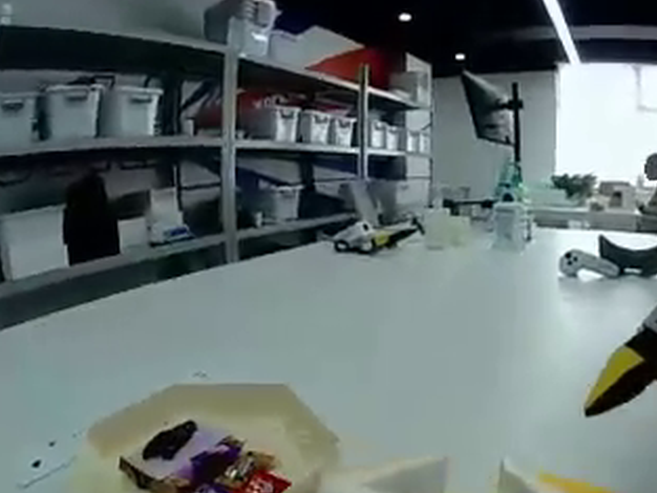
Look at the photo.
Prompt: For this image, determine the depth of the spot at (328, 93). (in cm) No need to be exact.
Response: 364 cm

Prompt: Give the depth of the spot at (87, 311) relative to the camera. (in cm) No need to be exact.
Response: 82 cm

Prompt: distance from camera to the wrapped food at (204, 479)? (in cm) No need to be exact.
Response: 27 cm

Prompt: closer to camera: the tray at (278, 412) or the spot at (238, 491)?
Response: The spot at (238, 491)

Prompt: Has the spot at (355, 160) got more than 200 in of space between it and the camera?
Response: Nope

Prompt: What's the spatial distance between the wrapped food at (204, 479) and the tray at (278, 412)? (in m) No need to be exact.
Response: 0.10 m

